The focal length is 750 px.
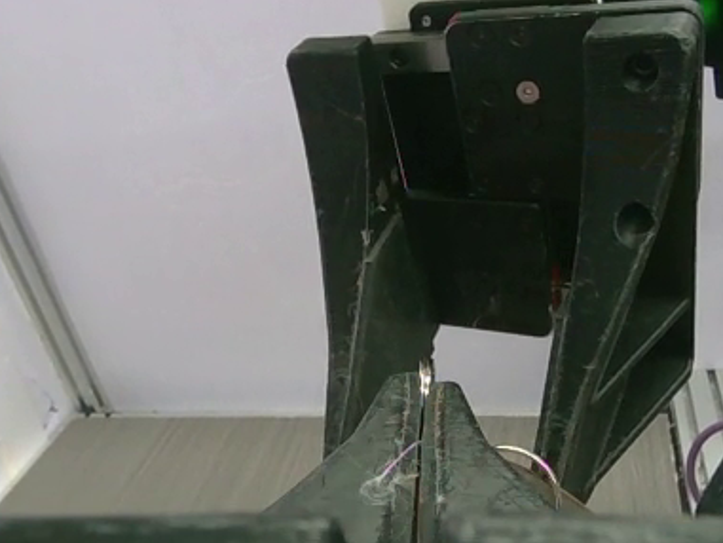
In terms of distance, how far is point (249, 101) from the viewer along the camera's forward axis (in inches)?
29.32

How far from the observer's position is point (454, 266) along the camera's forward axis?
0.217 m

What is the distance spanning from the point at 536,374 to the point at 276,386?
319 mm

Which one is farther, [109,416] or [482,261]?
[109,416]

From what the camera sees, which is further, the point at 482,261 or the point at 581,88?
the point at 482,261

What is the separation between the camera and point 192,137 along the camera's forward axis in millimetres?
779

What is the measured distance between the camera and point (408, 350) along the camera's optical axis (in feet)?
0.700

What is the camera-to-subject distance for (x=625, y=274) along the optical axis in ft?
0.518

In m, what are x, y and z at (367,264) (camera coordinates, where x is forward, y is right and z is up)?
(0.192, 0.002, 0.002)

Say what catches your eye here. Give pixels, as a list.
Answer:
- keyring [532, 464]

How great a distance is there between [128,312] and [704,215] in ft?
2.142

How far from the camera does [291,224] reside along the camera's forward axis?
801 mm

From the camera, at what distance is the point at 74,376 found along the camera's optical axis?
0.963m

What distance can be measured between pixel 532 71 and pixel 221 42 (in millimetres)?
599

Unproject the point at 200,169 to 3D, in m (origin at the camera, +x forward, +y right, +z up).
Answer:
(0.794, -0.166, 0.104)

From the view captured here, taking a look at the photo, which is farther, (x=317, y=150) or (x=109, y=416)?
(x=109, y=416)

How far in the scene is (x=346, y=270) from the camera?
0.194 metres

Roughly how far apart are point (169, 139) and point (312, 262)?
0.192 metres
